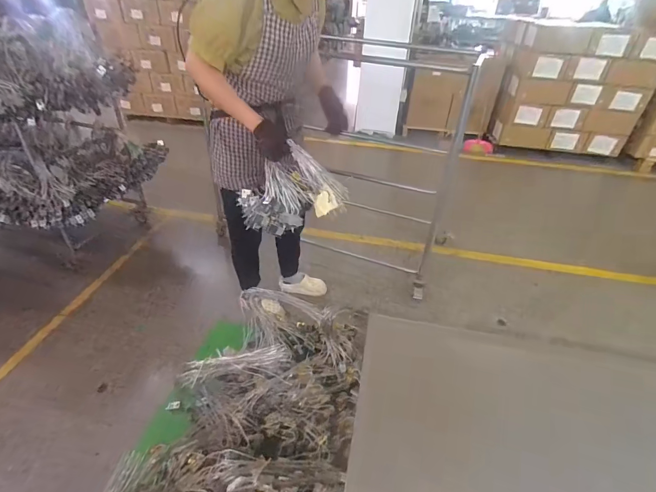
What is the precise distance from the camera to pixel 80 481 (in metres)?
1.16

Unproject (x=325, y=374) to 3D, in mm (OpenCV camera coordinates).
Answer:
(-9, 467, 1293)

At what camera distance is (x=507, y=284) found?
199.8 cm

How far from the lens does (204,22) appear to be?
925 millimetres

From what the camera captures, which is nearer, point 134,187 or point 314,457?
point 314,457

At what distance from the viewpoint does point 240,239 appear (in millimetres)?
1485

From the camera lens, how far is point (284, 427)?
1203 millimetres

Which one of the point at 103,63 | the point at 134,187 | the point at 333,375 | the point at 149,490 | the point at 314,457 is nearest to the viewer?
the point at 149,490

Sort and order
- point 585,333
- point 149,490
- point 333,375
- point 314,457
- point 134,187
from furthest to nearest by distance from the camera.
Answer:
point 134,187 → point 585,333 → point 333,375 → point 314,457 → point 149,490

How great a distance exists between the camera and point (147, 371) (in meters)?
1.48

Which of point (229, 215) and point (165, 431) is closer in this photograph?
point (165, 431)

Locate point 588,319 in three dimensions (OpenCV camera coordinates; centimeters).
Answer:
(136.4, 38.3, 186.3)

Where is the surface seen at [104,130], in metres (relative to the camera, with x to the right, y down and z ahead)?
(-1.274, -0.659, 2.029)

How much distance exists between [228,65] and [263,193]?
407 millimetres

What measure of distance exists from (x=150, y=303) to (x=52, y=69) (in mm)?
1065

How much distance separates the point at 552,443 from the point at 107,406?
1.49 m

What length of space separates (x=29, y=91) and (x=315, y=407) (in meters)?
1.66

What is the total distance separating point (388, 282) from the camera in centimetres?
201.9

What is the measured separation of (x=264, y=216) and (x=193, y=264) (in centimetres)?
104.6

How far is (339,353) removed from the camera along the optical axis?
4.696ft

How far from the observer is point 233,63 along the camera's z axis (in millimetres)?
1018

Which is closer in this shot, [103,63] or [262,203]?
[262,203]

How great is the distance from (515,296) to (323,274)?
3.525 feet
